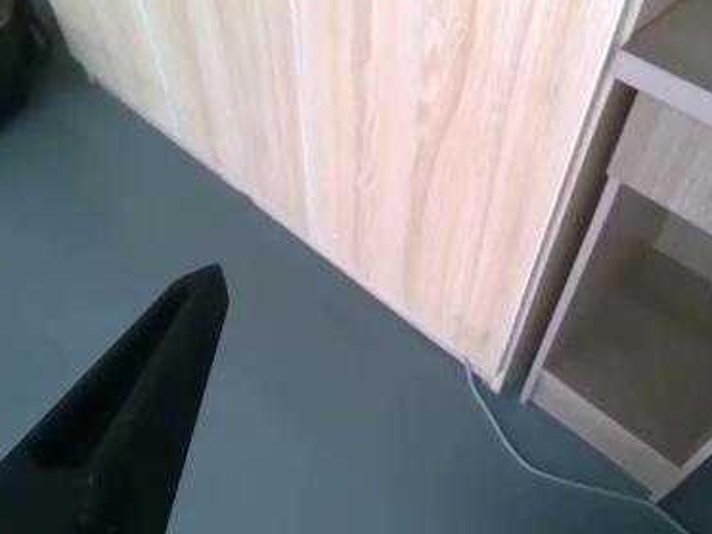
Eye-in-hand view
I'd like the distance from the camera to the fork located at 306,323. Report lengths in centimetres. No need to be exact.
I can't find the fork in this picture.
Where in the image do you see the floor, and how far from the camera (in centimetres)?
333,431, 111 cm
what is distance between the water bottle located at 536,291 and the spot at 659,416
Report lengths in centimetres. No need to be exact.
The camera can't see the water bottle from here.
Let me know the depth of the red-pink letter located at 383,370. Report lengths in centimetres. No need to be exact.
I can't tell, because I don't see any red-pink letter.
